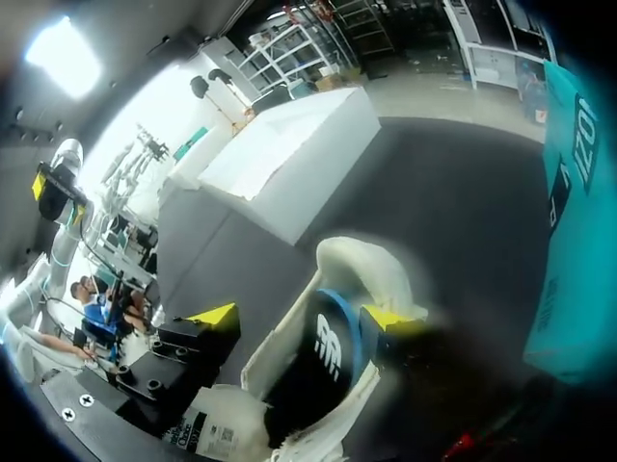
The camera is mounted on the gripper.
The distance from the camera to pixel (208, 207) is 60.4 cm.
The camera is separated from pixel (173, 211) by 95.9 cm.
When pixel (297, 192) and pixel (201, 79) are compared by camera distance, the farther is pixel (201, 79).
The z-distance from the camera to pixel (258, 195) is 23.7 cm.
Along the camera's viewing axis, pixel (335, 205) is 29.7 cm out.
